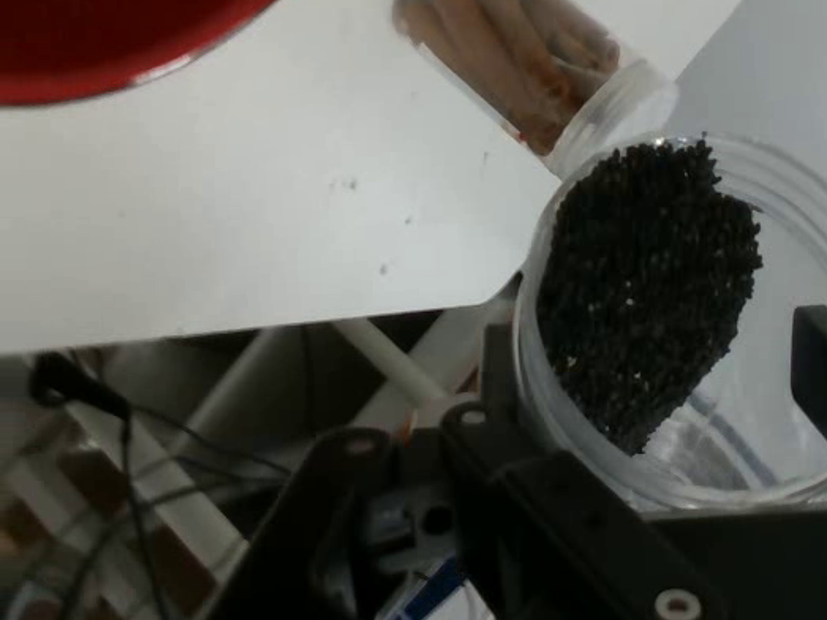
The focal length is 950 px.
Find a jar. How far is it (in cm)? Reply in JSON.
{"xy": [560, 79], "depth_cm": 39.6}
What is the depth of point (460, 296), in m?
0.825
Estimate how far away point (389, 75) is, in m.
0.469
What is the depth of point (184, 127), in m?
0.376
